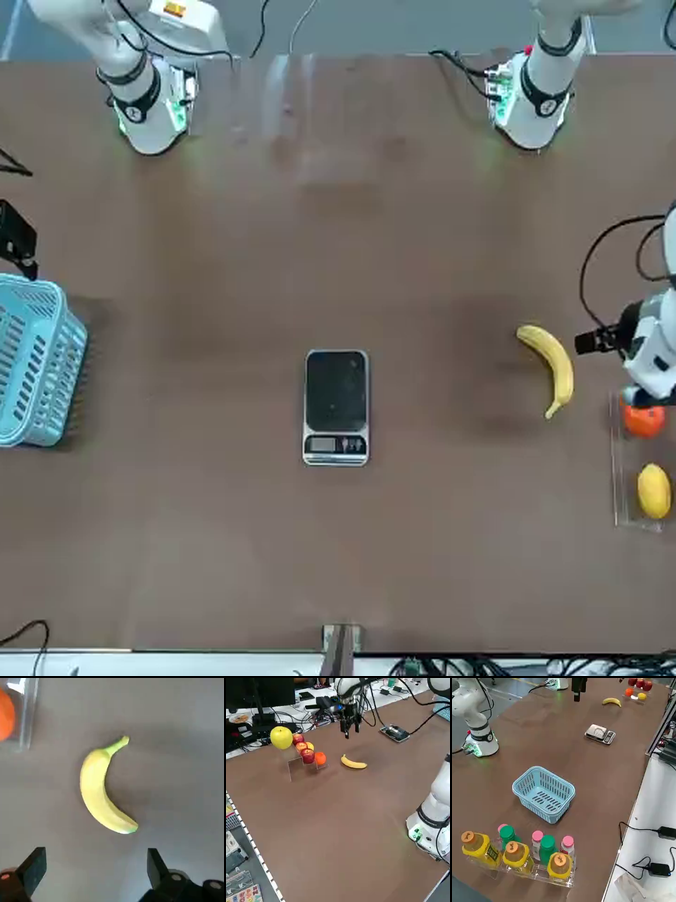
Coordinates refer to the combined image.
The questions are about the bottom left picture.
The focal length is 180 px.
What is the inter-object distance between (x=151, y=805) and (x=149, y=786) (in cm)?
3.8

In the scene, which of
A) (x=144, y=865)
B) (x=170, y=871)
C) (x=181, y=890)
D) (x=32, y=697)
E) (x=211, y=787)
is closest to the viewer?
(x=181, y=890)

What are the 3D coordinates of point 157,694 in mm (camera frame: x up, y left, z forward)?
(140, -66, 266)

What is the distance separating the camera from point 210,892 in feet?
0.285

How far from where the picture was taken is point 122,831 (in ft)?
1.093

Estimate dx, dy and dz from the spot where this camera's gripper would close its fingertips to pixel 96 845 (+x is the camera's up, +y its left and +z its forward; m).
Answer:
(-0.061, 0.019, 0.211)

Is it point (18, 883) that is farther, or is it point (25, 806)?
point (25, 806)

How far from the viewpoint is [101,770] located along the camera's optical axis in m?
0.285

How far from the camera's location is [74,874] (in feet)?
1.291

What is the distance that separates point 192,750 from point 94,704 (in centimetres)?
17.1

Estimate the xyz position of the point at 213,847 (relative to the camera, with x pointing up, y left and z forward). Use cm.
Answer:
(-11.8, -20.9, 37.2)

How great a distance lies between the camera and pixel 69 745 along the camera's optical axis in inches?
11.47

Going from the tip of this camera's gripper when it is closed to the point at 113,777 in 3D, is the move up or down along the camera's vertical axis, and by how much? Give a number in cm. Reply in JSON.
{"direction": "up", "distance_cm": 7.5}

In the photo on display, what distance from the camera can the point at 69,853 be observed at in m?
0.373

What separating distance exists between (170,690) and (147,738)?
73 millimetres

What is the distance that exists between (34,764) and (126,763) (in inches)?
6.12

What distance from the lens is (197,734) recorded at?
0.288 metres

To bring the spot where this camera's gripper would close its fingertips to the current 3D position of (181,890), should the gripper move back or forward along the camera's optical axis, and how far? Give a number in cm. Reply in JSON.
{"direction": "back", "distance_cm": 6.8}

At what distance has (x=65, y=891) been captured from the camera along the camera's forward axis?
1.358 ft

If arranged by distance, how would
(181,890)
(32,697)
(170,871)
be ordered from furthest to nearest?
(32,697)
(170,871)
(181,890)

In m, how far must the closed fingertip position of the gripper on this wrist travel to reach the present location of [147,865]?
0.043

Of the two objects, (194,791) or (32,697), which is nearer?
(32,697)

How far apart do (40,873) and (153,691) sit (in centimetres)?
26.9

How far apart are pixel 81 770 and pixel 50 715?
3.74 inches

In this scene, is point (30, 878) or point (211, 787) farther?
point (211, 787)

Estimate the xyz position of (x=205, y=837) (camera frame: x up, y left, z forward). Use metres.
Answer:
(-0.096, -0.187, 0.363)

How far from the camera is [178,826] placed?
35.2cm
